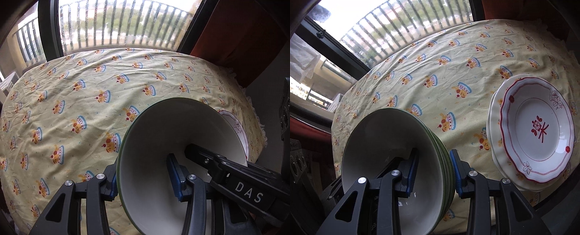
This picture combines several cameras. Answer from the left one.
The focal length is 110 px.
Is point (177, 141) at a shallower depth than point (60, 66)? Answer yes or no. -> Yes.
how much deeper in the frame is point (68, 50) than point (199, 44)
I need it in centimetres. A rough figure will do. Leave out the unit. -> 82
Say the depth of point (73, 59). I need it in centimetres. A rough figure will do. Leave out the unit. -> 27
At what distance from the camera does point (86, 152) appear, in centimetres? A rough figure will do. Leave out the unit. -> 18
How far apart are point (199, 44) and point (60, 66) in real space, point to point, in centimetres? A rough figure will do. Leave out the unit. -> 65
What is the distance between point (73, 59) and point (177, 141), measured point to point, in centimetres? A rough figure will do. Leave out the unit. -> 41
What distance separates point (160, 93) from the camera, in centimetres? A rough figure will do. Leave out the unit. -> 29
